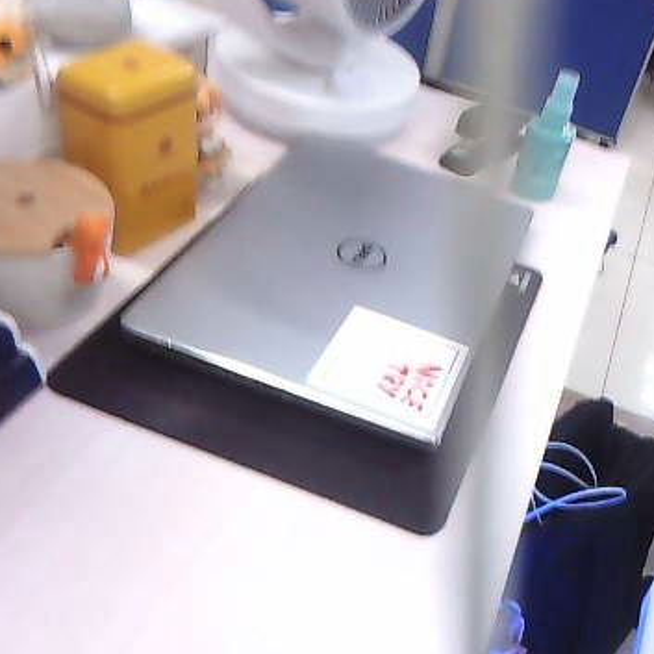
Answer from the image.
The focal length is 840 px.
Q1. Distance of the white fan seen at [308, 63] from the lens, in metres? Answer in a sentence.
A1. The estimated depth of the white fan seen at [308, 63] from the camera is 0.824 metres.

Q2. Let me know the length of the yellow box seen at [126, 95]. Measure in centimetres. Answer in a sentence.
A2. Measured end to end, the yellow box seen at [126, 95] is approximately 14.4 centimetres.

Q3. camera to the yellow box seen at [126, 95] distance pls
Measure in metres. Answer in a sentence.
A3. The distance from the camera to the yellow box seen at [126, 95] is 0.572 metres.

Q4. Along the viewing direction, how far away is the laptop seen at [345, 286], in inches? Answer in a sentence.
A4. The laptop seen at [345, 286] has a depth from the camera of 25.3 inches.

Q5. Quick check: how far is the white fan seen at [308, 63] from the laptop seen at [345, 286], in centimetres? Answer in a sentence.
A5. A straight line from the white fan seen at [308, 63] to the laptop seen at [345, 286] would be 30.2 centimetres long.

